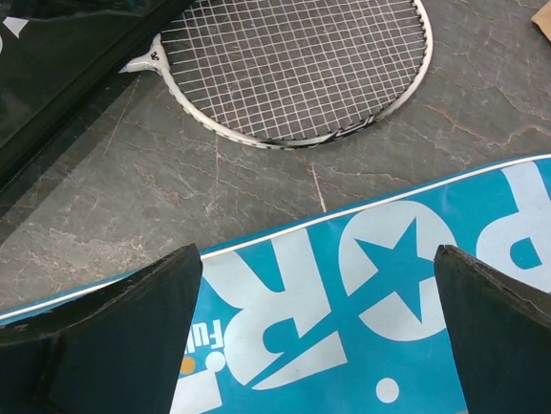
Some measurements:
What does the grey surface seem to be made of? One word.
Stone
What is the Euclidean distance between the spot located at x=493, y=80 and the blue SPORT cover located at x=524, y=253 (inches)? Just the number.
7
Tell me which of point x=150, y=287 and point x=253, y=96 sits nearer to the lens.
point x=150, y=287
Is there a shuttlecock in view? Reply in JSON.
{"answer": "no"}
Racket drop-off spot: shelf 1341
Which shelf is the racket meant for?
The racket should go on shelf 1341.
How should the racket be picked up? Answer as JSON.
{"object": "racket", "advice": "Grip it by the frame or shaft and avoid pressing on the strings."}
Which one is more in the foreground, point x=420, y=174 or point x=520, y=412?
point x=520, y=412
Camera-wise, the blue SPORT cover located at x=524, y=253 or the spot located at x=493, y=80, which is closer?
blue SPORT cover
